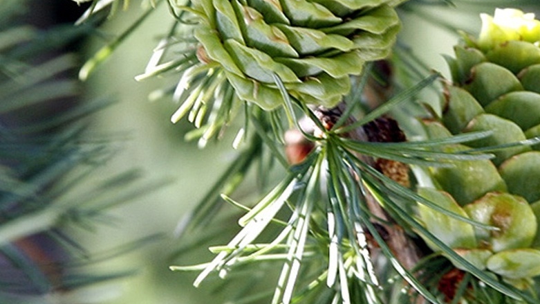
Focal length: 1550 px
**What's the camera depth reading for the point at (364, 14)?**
16.8 cm

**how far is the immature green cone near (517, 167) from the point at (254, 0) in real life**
4.1 cm

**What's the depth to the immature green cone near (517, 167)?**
18.6 cm

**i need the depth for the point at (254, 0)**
16.7 cm

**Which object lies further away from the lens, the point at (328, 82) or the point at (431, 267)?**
the point at (431, 267)

